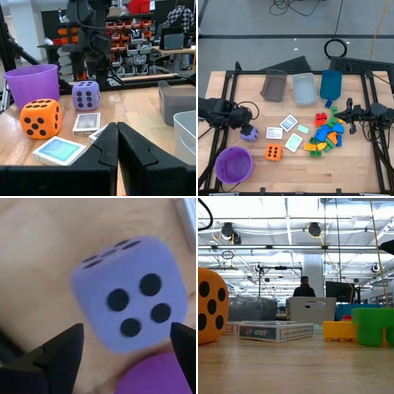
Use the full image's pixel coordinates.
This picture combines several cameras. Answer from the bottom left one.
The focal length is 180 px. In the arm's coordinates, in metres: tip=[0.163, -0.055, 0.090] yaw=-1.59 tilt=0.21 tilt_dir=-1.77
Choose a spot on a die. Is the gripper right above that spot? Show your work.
Die: at (130, 293)
Going straight down, the gripper lands at: (119, 316)
Offset right in the image ≈ 0.008 m
Offset up in the image ≈ 0.016 m
Image right, in the arm's axes = (cos(yaw), sin(yaw)) = (cos(-1.59), sin(-1.59)) = (-0.019, -1.000)
Image up, in the arm's axes = (-sin(yaw), cos(yaw)) = (1.000, -0.019)
Move = offset right × image right + offset up × image up = 0.008 × (-0.019, -1.000) + 0.016 × (1.000, -0.019) = (0.016, -0.008) m
Goal = tip + move = (0.163, -0.055) + (0.016, -0.008) = (0.179, -0.063) m
Distance to move = √(0.016² + (-0.008)²) = 0.018 m
Lined up (within 0.02 m)? 0.018 < 0.02, so yes
